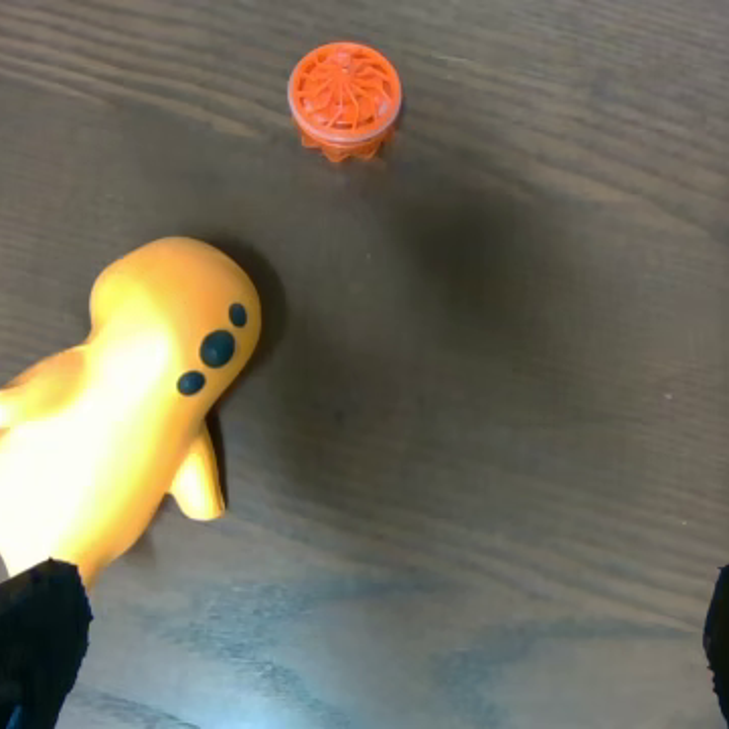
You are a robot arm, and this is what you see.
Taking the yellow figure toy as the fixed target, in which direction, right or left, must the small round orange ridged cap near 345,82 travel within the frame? left
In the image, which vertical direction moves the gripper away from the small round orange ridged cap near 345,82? down
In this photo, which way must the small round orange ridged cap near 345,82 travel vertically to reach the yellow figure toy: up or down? down
